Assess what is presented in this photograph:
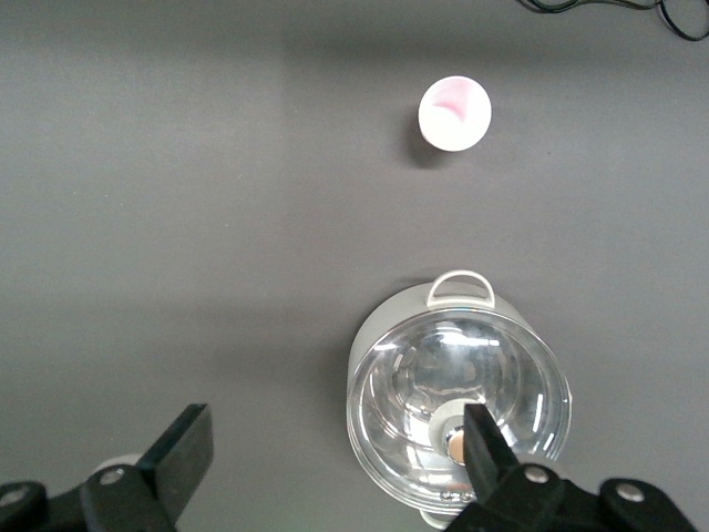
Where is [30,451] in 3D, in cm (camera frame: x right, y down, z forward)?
(-48.8, 27.5, 63.4)

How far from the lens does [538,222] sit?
0.552 meters

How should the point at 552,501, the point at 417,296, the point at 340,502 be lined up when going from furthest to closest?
the point at 340,502 → the point at 417,296 → the point at 552,501

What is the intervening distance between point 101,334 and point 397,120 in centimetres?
49.9

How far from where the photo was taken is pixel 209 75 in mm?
532

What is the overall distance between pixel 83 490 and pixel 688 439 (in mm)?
751

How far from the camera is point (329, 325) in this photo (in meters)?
0.585

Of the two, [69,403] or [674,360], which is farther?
[69,403]

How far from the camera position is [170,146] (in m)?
0.549

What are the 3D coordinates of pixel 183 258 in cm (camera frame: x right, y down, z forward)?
(-23.4, -1.2, 57.5)

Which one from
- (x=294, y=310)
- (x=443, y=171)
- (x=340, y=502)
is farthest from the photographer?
(x=340, y=502)

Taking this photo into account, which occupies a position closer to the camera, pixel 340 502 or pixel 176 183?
pixel 176 183

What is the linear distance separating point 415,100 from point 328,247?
0.216 meters

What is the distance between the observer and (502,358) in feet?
1.738

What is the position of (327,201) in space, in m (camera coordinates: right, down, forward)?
(-0.039, -0.086, 0.555)

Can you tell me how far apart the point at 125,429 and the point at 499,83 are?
0.699m

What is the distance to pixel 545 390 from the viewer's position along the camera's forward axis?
48.3 cm

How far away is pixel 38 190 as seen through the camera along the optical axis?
56.4 centimetres

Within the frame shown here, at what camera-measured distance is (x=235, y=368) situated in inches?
23.63

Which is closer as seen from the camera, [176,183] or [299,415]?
[176,183]

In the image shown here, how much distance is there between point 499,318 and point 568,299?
183 mm

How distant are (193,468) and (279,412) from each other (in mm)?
499

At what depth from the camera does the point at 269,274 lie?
1.885 ft
